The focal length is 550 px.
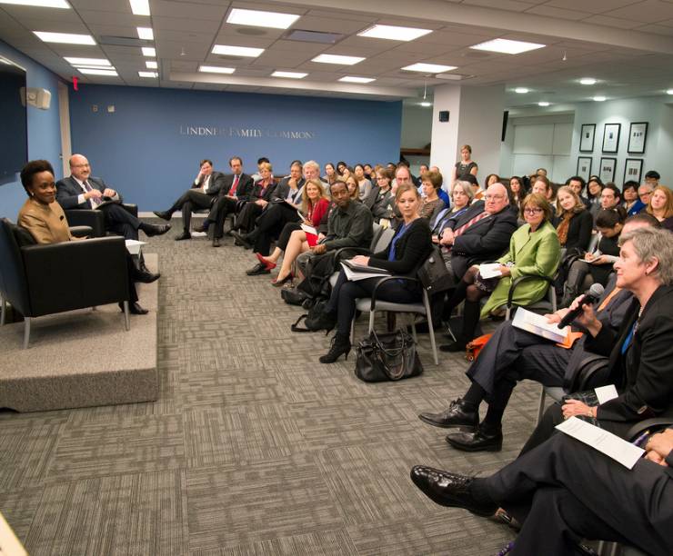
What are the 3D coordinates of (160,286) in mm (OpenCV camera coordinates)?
(-1924, 94, 5992)

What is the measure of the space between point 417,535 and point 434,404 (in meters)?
1.21

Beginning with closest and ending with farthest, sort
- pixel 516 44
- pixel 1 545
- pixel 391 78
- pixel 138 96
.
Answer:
1. pixel 1 545
2. pixel 516 44
3. pixel 391 78
4. pixel 138 96

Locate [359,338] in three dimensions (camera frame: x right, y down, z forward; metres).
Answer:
(0.19, 0.49, 4.47)

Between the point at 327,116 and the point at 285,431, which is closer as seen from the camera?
the point at 285,431

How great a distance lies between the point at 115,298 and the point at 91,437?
1075mm

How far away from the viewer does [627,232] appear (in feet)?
7.55

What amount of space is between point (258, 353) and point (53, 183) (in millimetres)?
1803

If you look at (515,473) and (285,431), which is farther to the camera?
(285,431)

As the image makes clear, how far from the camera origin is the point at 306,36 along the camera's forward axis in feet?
22.0

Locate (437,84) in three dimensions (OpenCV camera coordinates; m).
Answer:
(2.05, -3.92, 11.08)

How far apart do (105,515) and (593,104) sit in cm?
1553

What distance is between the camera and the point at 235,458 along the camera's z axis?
107 inches

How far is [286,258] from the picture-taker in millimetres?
6074

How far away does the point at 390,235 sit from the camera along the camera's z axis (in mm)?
4500

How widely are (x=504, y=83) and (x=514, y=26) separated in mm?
5188

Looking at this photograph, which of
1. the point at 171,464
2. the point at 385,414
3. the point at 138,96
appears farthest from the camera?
the point at 138,96

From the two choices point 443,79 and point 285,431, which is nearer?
point 285,431

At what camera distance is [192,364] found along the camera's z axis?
12.7 feet

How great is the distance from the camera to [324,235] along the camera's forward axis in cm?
557

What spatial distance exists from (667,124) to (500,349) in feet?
42.0

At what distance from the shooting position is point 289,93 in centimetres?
1313

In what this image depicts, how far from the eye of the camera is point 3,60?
5883 millimetres
